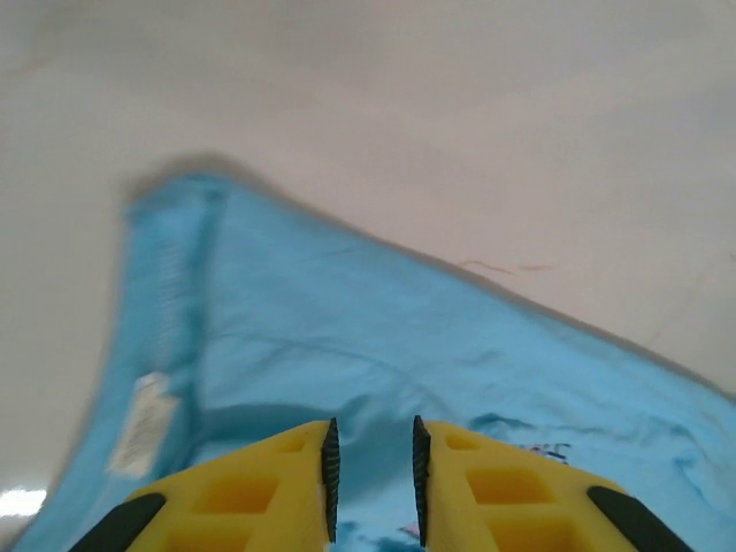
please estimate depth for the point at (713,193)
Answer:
33.8cm
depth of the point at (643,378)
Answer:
33.3cm
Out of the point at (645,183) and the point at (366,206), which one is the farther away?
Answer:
the point at (645,183)
